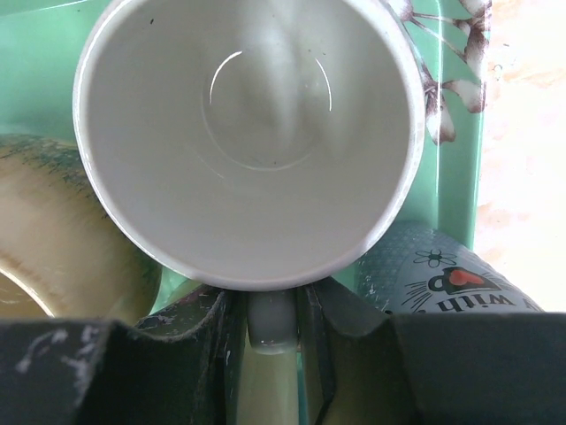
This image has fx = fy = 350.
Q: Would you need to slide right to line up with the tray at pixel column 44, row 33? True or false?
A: false
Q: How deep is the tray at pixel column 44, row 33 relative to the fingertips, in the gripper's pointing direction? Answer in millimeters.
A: 74
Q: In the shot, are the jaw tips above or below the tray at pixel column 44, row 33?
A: below
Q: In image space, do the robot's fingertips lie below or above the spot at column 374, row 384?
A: above
